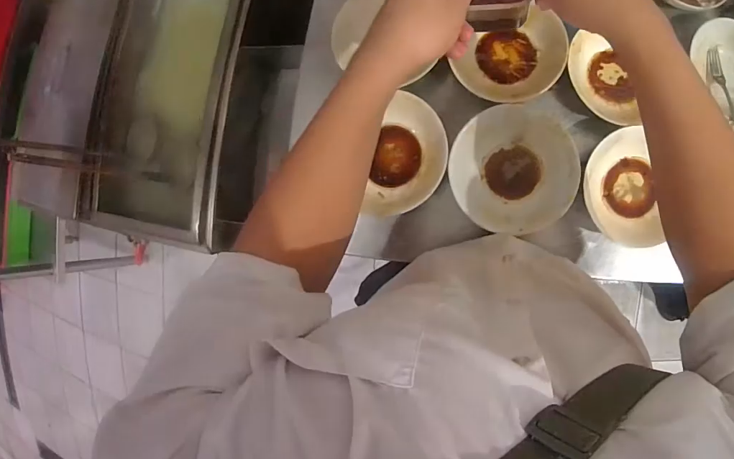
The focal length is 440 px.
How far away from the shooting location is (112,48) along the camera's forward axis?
0.732 metres

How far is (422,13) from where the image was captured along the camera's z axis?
0.318 metres

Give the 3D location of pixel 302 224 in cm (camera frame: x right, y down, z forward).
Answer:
(-5.2, -0.3, 35.7)

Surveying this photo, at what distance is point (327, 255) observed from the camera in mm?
390

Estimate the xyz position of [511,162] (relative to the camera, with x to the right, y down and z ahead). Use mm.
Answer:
(180, -83, 529)

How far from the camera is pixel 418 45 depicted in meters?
0.325

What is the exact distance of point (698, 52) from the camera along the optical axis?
456 mm

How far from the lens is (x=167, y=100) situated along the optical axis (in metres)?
0.697

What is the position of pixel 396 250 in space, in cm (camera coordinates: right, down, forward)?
(4.2, 3.0, 64.0)

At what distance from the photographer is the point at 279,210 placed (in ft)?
1.147

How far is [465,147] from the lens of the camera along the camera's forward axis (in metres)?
0.524

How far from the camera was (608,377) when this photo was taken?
0.231 metres
